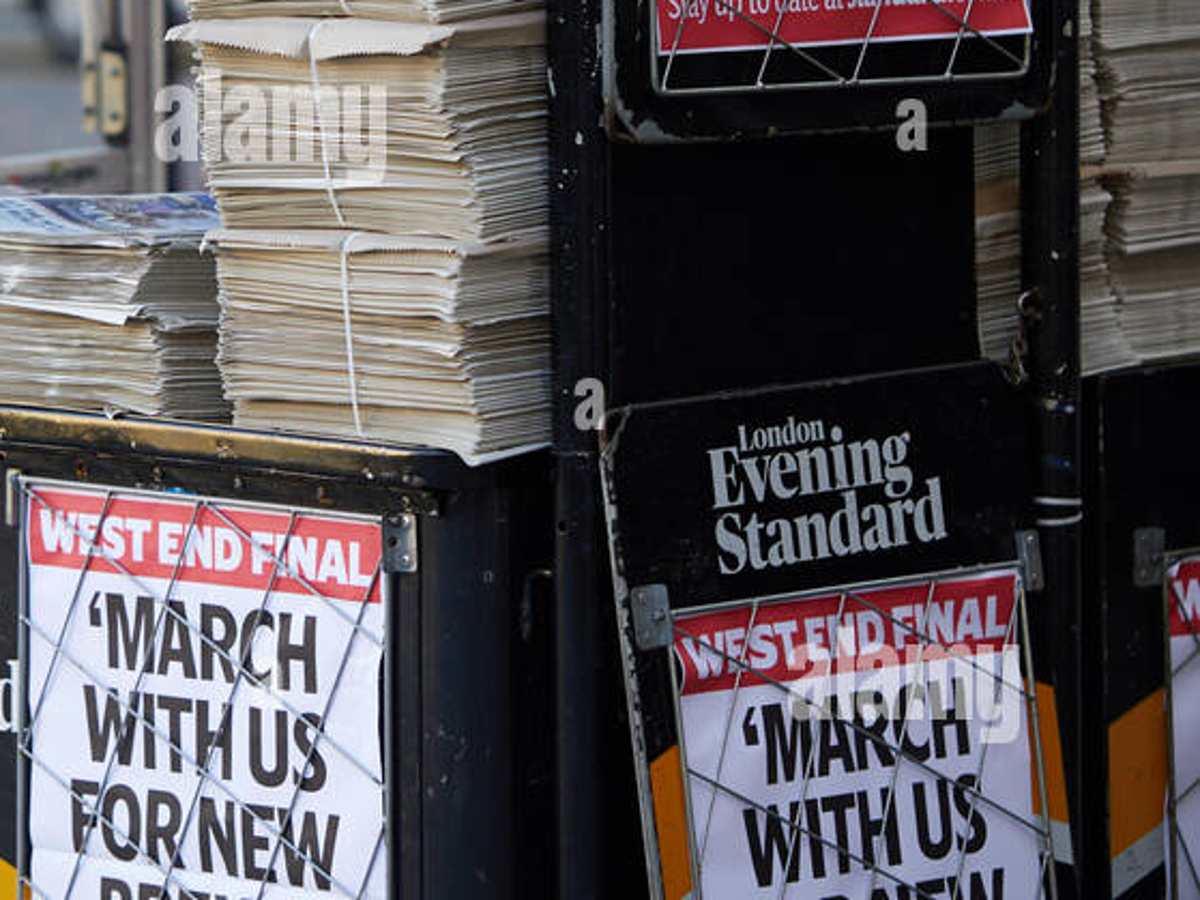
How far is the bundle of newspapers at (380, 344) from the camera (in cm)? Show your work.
Opposite edges: (218, 333), (551, 358)
True span: about 37.2 cm
Span in pixels = sqrt((551 - 218)^2 + (358 - 333)^2) = 334 px
Focal length: about 4140 px
Distance from the camera = focal length * true span / span in pixels = 4140 * 37.2 / 334 = 461.1 cm
